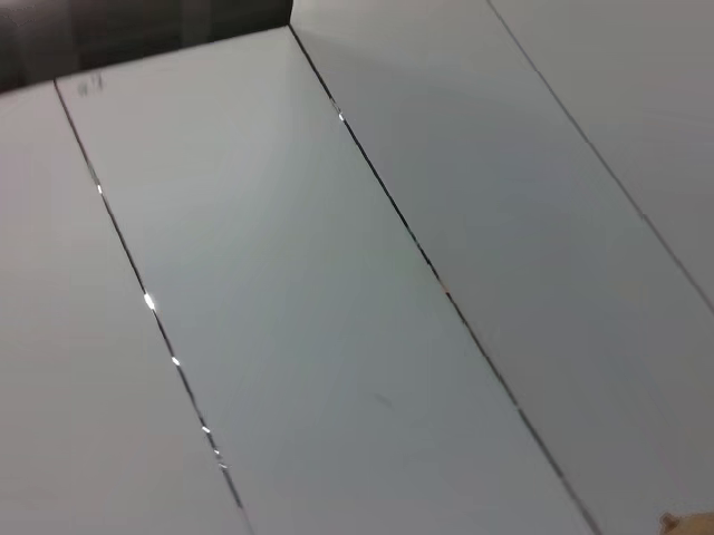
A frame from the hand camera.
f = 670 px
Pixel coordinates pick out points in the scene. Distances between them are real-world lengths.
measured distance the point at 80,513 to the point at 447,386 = 19.3 inches
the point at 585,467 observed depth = 34.5 inches
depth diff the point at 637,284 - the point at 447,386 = -9.9 inches
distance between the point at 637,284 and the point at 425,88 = 15.3 inches
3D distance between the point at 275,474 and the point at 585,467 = 15.6 inches
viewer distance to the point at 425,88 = 35.8 inches
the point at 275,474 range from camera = 33.8 inches
